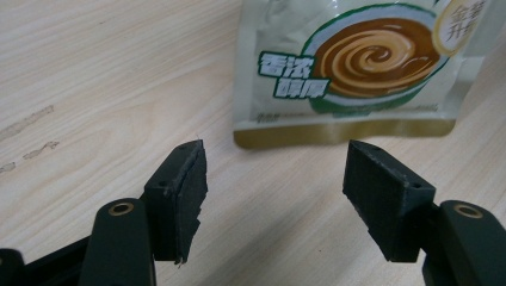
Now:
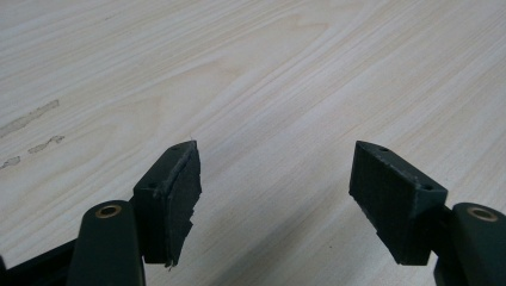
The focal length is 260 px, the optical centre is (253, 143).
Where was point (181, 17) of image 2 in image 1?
[175, 21]
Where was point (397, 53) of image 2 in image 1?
hidden
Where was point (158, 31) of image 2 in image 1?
[152, 36]
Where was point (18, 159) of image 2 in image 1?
[13, 165]
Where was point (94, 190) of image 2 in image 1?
[89, 195]
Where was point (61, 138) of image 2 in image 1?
[55, 144]
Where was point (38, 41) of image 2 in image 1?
[33, 46]
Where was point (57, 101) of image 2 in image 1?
[52, 107]
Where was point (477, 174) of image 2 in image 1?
[465, 178]
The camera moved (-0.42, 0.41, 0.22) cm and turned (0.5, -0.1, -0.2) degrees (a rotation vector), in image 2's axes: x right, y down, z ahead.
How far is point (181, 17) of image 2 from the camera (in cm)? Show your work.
In image 1: (175, 21)
Lens distortion: small
Without the rotation = (175, 21) rotated by (-0.5, 0.1, 0.2) degrees = (176, 24)
Shift in y = 24 - 17 = 7 px, too small to triangulate
Depth by eye ≈ 19.7 cm
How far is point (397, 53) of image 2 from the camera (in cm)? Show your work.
In image 1: hidden, so can't triangulate
Depth by eye ≈ 18.2 cm
